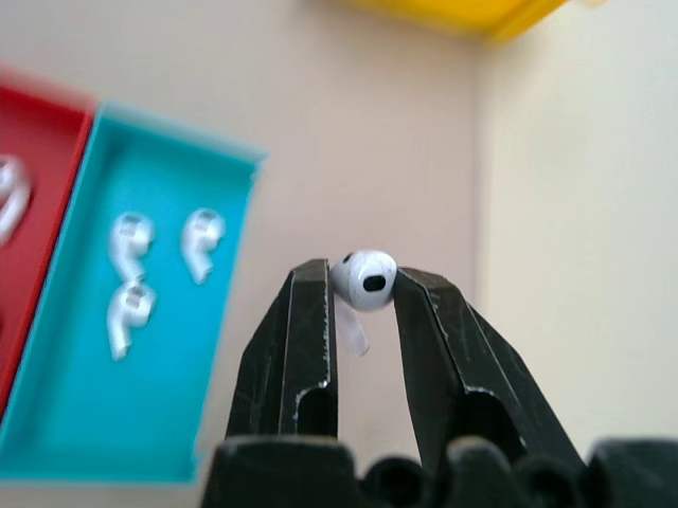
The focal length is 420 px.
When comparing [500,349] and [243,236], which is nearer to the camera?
[500,349]

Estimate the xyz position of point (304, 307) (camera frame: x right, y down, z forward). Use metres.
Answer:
(-0.005, 0.010, 0.075)

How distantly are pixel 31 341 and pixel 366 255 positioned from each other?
0.427ft

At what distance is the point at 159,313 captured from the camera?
7.20 inches

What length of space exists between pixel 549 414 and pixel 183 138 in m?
0.180

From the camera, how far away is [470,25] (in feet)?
0.853

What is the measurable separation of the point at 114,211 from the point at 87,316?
4.6 centimetres

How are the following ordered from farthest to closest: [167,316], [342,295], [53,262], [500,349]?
[167,316] > [53,262] > [342,295] > [500,349]

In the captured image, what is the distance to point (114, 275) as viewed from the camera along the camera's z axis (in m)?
0.176

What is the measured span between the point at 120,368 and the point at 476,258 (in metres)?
0.200

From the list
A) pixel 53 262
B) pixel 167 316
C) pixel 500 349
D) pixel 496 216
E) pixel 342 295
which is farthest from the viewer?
pixel 496 216

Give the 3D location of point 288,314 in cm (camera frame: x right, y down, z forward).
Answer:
(-0.8, 1.1, 7.4)

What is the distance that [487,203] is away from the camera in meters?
0.261

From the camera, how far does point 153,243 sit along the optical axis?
18.2 cm

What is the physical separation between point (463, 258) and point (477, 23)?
14.9 cm

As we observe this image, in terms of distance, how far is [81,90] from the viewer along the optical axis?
175 mm

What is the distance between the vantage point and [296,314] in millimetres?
73

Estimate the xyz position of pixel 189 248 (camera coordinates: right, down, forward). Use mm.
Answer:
(-65, -2, 187)

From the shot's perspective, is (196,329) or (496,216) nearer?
(196,329)

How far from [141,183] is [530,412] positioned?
174 millimetres

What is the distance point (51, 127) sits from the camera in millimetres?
169

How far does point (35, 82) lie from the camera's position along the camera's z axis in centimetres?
16.9

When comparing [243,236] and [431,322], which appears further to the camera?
[243,236]
